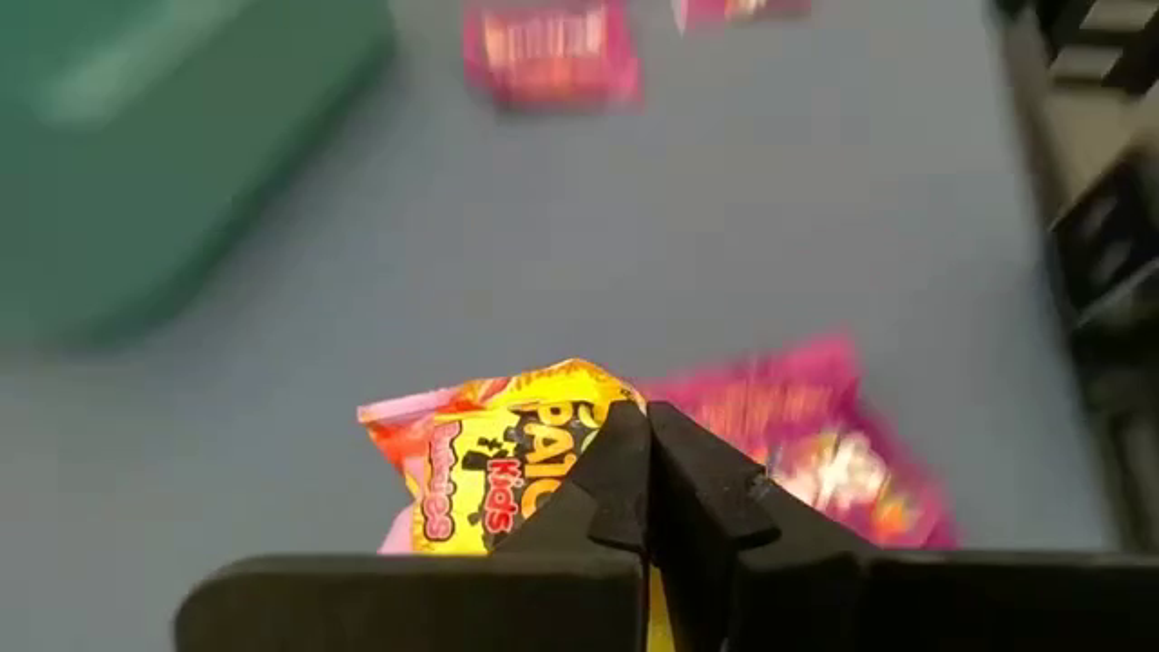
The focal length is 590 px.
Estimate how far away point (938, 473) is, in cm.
16.3
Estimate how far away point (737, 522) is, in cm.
6.3
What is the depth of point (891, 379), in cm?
18.0
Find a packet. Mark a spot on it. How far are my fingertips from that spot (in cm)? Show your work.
Where the fingertips would meet: at (638, 434), depth ~ 11.0 cm
Packet: at (549, 55), depth ~ 28.1 cm
Ahead = object depth - fingertip depth = 28.1 - 11.0 = 17.1 cm
Right of the fingertips ~ -2.7 cm
Down from the fingertips ~ -15.2 cm
Total distance = sqrt(ahead**2 + right**2 + down**2) = sqrt(17.1**2 + (-2.7)**2 + (-15.2)**2) = 23.0 cm
